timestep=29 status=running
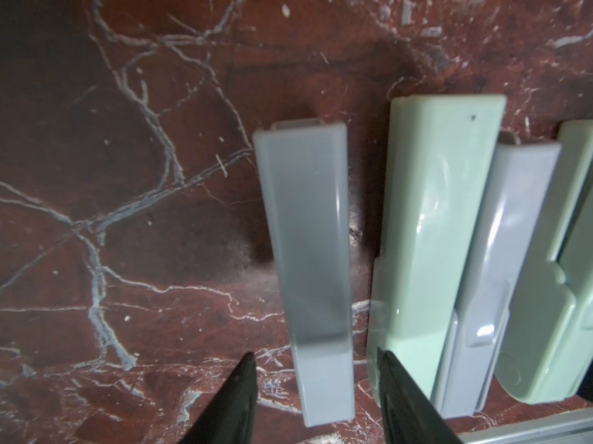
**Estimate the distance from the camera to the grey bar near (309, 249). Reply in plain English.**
The camera is separated from the grey bar near (309, 249) by 8.7 cm.

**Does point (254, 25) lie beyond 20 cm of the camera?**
No

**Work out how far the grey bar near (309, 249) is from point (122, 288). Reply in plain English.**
The direct distance between the grey bar near (309, 249) and point (122, 288) works out to 10.0 cm.

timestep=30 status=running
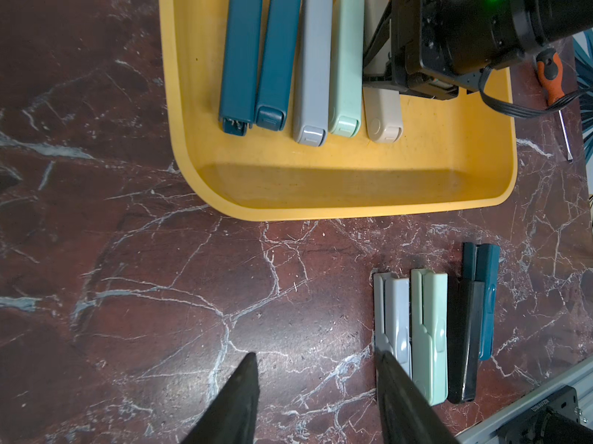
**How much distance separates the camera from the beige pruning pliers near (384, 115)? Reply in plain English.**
In camera coordinates, the beige pruning pliers near (384, 115) has a depth of 25.1 cm.

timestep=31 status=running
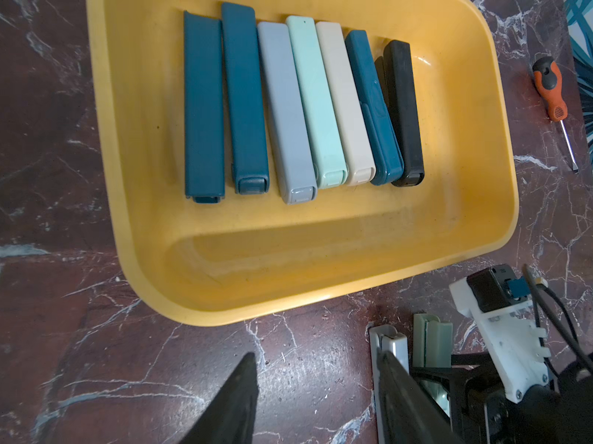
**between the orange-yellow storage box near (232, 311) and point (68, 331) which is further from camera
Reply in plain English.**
Depth comparison of the orange-yellow storage box near (232, 311) and point (68, 331): the farther is point (68, 331).

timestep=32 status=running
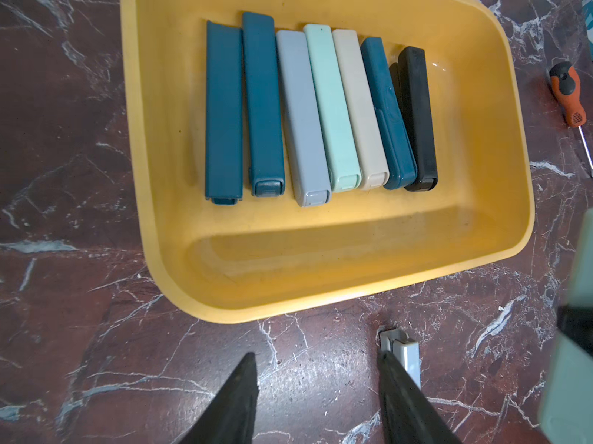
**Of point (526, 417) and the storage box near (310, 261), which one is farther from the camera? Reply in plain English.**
Of the storage box near (310, 261) and point (526, 417), the one farther from the camera is point (526, 417).

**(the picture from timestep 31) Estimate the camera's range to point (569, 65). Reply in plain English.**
The distance between the lens and point (569, 65) is 43.5 cm.

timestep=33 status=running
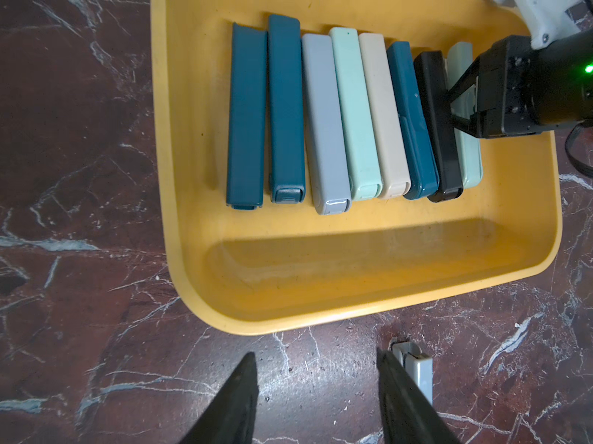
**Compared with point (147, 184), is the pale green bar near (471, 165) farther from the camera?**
Yes

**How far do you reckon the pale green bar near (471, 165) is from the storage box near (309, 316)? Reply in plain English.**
The pale green bar near (471, 165) and the storage box near (309, 316) sit about 22.0 cm from each other.

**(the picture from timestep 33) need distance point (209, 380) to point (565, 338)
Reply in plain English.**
The distance of point (209, 380) from point (565, 338) is about 47.2 cm.

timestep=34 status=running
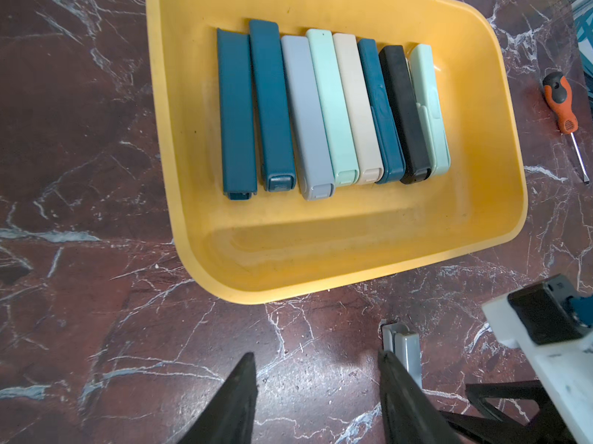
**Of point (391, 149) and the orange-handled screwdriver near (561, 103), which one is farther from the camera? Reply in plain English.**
Of the two, the orange-handled screwdriver near (561, 103) and point (391, 149), the farther is the orange-handled screwdriver near (561, 103).

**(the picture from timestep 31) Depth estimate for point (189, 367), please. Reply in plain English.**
The camera is separated from point (189, 367) by 20.9 cm.

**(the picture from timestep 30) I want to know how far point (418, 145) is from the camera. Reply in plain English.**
The distance from the camera to point (418, 145) is 30.9 cm.

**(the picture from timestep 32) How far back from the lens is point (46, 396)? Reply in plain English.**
Point (46, 396) has a depth from the camera of 18.7 cm.

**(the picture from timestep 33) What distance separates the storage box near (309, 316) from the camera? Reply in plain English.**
The camera is separated from the storage box near (309, 316) by 16.1 cm.

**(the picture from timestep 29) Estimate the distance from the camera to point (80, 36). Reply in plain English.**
Measured from the camera, point (80, 36) is 9.1 cm away.

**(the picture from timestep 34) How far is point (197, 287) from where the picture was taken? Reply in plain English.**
From where the picture was taken, point (197, 287) is about 22.6 cm away.

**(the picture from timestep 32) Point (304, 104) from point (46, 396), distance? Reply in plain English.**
Point (304, 104) and point (46, 396) sit about 27.5 cm from each other.

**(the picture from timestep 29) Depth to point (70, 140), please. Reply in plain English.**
The camera is separated from point (70, 140) by 10.4 cm.

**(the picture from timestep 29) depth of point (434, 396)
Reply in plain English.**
Point (434, 396) sits 12.2 cm from the camera.

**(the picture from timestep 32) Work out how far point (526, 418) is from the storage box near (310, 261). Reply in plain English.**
Point (526, 418) and the storage box near (310, 261) are 37.2 cm apart.

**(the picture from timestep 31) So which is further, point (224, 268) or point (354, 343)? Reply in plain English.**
In terms of distance to the camera, between point (224, 268) and point (354, 343) the larger belongs to point (354, 343).

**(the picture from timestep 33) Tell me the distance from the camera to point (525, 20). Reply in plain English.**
From the lens, point (525, 20) is about 17.5 cm away.

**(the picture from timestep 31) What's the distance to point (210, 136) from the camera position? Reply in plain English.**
The z-distance from the camera to point (210, 136) is 19.0 cm.

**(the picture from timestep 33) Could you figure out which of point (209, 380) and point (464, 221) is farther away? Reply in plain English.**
Of the pair point (209, 380) and point (464, 221), the one farther out is point (464, 221).

